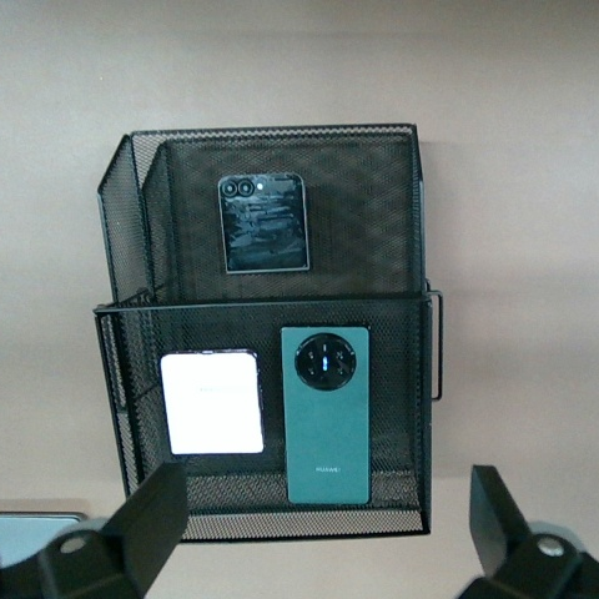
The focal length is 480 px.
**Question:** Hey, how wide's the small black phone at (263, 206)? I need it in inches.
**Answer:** 3.1

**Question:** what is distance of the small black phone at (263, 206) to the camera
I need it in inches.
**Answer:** 18.0

